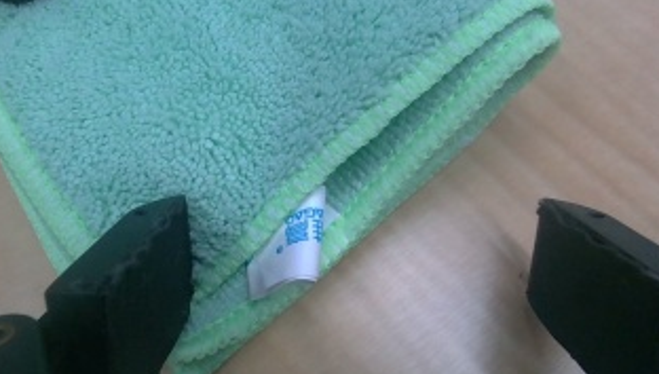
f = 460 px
| sensor-to-spot at pixel (486,235) distance (cm) | 11.0 |
| true distance the spot at pixel (83,182) to the spot at pixel (507,115) (cm) | 10.6 |
| Euclidean distance the spot at pixel (440,100) to the spot at pixel (552,343) (cm) | 5.8 |
